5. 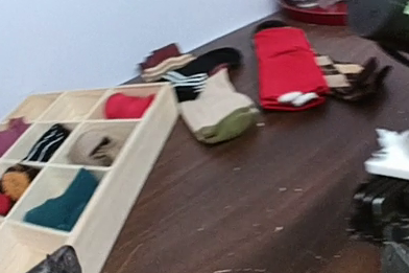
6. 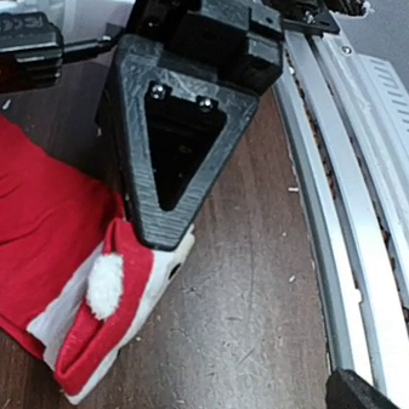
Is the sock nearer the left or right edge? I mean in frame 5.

right

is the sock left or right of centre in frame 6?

left

